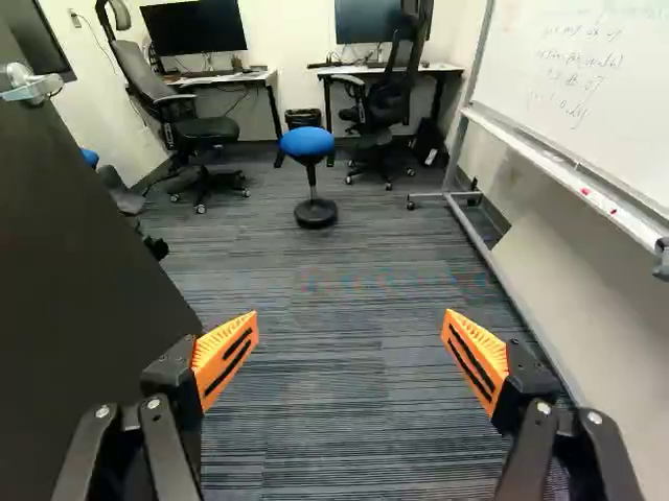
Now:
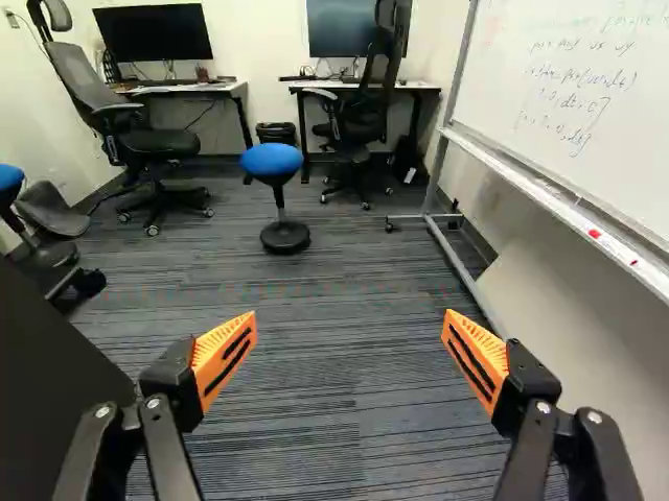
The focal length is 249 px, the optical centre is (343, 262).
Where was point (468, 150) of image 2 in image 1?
[487, 129]
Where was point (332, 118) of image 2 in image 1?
[359, 102]
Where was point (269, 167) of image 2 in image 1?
[305, 148]
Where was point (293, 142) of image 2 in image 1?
[321, 126]
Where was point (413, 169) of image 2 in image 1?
[434, 150]
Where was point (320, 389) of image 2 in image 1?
[351, 333]
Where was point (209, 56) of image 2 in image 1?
[244, 47]
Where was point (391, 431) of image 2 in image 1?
[411, 365]
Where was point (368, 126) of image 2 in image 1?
[391, 110]
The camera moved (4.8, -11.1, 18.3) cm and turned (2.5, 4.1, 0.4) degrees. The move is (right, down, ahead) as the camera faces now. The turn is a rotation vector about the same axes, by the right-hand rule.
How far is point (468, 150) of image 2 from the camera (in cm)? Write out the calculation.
Same point in image 1: (487, 129)
Lens distortion: small
Without the rotation = (487, 129) rotated by (-2.5, -4.1, -0.4) degrees = (461, 146)
Shift in x = 461 - 468 = -7 px, too small to triangulate
Depth by eye ≈ 110.5 cm
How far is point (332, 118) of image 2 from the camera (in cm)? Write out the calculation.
Same point in image 1: (359, 102)
Lens distortion: small
Without the rotation = (359, 102) rotated by (-2.5, -4.1, -0.4) degrees = (340, 117)
Shift in x = 340 - 332 = 8 px, too small to triangulate
Depth by eye ≈ 169.1 cm
